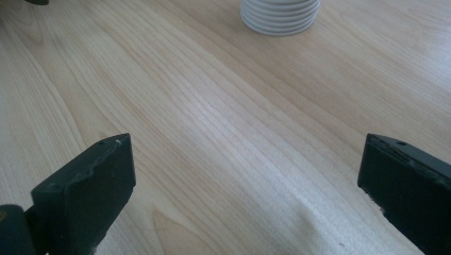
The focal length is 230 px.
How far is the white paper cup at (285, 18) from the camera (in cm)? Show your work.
True span: about 6.5 cm
Edge pixels: (241, 18), (314, 18)
Span in pixels = 314 - 241 = 73 px
Depth = focal length * true span / span in pixels = 230 * 6.5 / 73 = 20.5 cm
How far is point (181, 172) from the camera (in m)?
0.151
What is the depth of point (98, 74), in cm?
20.0
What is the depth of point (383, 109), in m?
0.164
